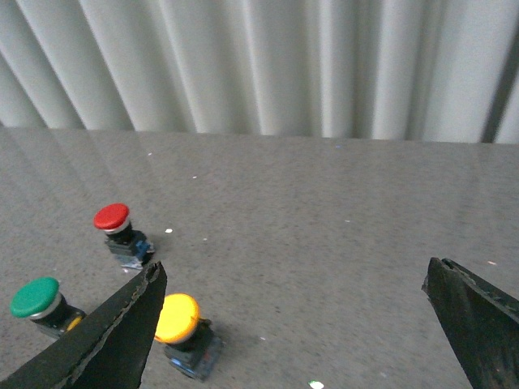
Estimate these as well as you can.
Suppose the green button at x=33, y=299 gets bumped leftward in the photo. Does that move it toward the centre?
no
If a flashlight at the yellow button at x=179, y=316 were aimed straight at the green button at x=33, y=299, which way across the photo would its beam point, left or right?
left
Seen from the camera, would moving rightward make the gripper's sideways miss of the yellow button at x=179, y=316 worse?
yes
